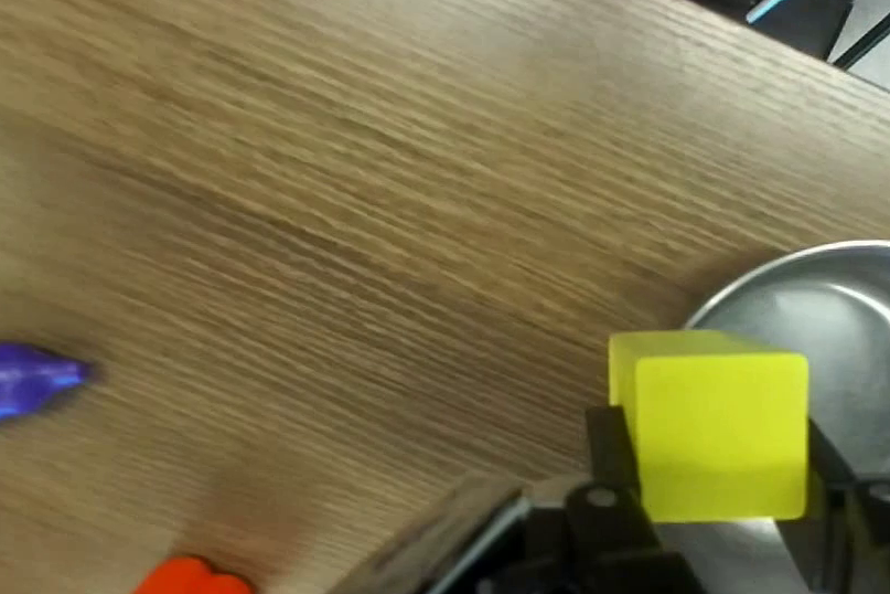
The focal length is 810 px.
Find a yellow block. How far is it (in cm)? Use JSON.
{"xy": [706, 386], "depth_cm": 14.3}
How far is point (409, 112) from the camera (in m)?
0.25
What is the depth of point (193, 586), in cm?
27.6
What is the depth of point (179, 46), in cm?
23.9
